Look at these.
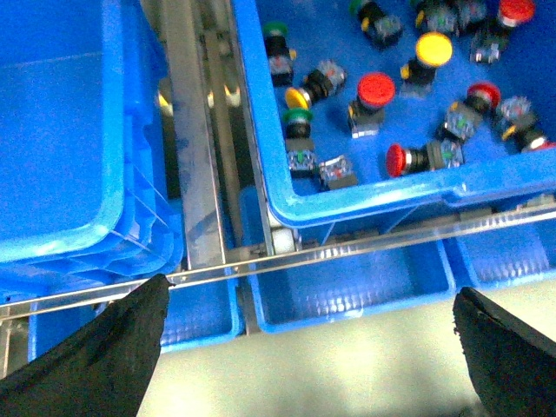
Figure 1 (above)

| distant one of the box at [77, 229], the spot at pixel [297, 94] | spot at pixel [297, 94] |
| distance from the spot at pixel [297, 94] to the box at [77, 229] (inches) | 11.2 |
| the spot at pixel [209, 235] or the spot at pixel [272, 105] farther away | spot at pixel [209, 235] |
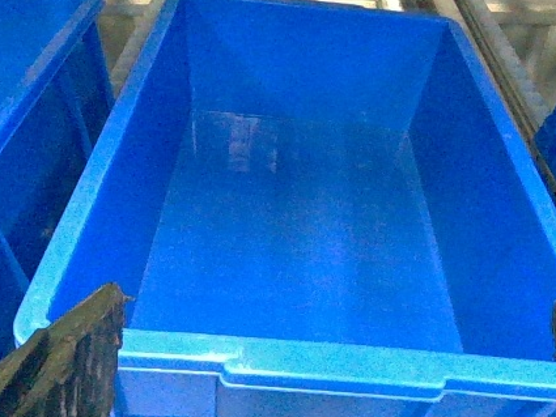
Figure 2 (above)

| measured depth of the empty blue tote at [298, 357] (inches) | 11.0 |
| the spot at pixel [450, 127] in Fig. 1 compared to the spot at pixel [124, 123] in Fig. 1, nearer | spot at pixel [124, 123] in Fig. 1 |
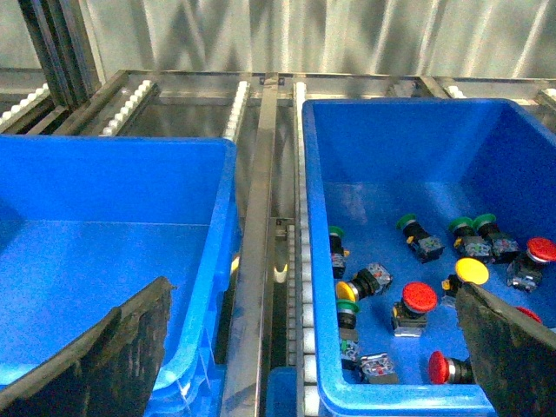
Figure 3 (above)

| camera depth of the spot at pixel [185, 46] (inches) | 38.6 |
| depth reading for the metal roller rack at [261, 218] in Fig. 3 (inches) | 21.5 |
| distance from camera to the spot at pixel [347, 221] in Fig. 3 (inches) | 24.9 |
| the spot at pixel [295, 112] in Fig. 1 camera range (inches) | 15.4 |
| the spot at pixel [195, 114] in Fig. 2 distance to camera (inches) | 28.6 |
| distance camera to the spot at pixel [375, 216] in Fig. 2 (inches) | 24.0 |
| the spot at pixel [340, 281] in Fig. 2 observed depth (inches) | 21.1 |
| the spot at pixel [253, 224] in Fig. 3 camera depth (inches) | 21.0 |
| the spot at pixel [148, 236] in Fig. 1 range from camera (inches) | 10.0 |
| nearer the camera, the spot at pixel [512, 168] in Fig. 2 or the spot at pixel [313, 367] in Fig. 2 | spot at pixel [313, 367] in Fig. 2 |
